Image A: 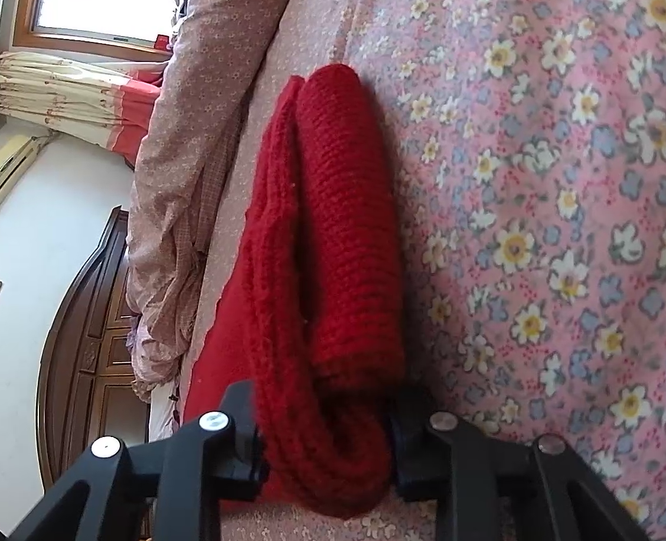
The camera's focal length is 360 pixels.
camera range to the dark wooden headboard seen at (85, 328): 4.9 ft
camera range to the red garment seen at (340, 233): 0.3 ft
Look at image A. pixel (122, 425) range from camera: 4.0 ft
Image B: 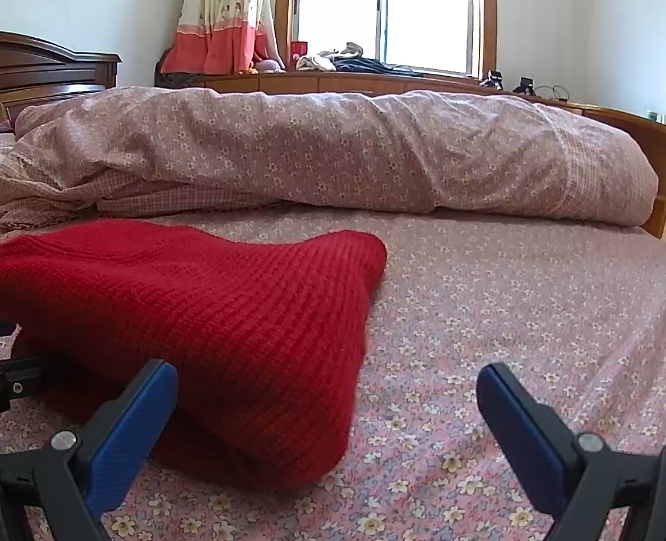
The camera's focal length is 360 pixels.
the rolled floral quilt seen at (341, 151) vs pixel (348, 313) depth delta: 0.9 ft
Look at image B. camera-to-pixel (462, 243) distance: 1.4 ft
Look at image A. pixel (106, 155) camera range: 7.9 ft
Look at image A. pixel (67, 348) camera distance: 4.5 ft
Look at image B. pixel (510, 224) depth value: 1.6 ft
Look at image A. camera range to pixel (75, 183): 6.8 ft
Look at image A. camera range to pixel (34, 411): 3.7 ft
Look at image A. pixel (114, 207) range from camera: 7.0 ft
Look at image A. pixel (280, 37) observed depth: 1.4 ft
